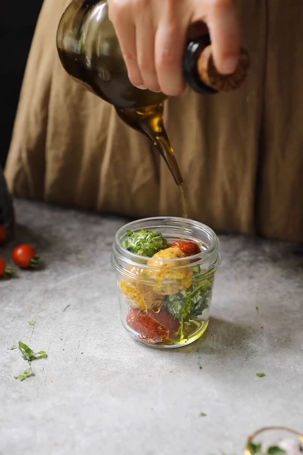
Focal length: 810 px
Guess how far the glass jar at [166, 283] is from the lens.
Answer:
That's 25.5in.
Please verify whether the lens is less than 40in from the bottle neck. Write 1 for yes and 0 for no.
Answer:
1
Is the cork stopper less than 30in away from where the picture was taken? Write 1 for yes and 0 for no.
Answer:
1
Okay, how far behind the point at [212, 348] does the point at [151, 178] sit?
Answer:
Something like 7.7in.
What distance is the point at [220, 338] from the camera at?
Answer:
Looks like 27.3in.
